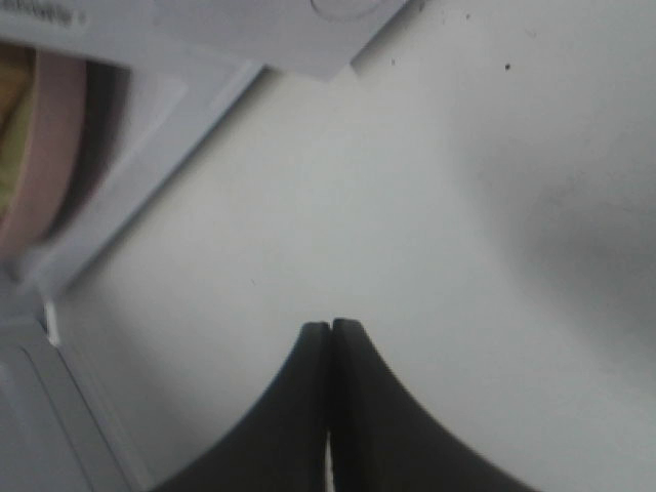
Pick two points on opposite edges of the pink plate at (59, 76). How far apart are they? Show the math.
Actual size ≈ 2.4 cm
Opposite edges: (24, 155), (73, 166)
Size in pixels = sqrt((73 - 24)^2 + (166 - 155)^2) = 50 px
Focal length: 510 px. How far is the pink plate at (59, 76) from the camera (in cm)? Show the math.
Depth = focal length * actual size / size in pixels = 510 * 2.4 / 50 = 24.5 cm
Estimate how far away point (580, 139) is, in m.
0.17
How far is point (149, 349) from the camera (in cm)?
33.2
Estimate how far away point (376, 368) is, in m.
0.09
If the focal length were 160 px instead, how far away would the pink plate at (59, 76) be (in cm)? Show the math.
Depth = focal length * actual size / size in pixels = 160 * 2.4 / 50 = 7.7 cm
